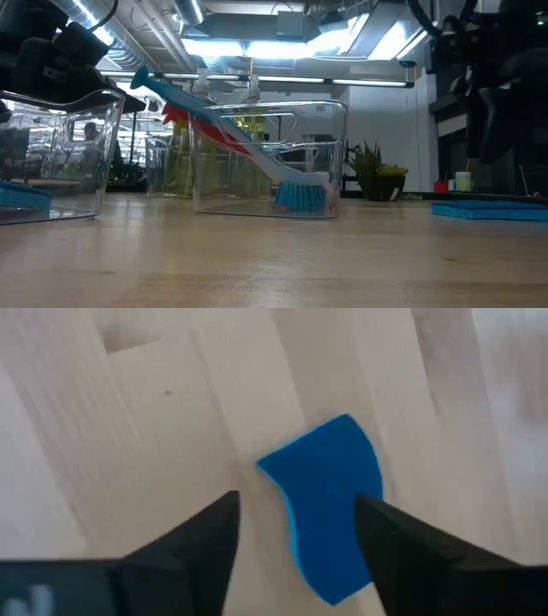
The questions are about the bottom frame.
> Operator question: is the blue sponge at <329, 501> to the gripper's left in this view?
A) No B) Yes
A) No
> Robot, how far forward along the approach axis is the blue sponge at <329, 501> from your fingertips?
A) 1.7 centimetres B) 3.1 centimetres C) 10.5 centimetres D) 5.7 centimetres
D) 5.7 centimetres
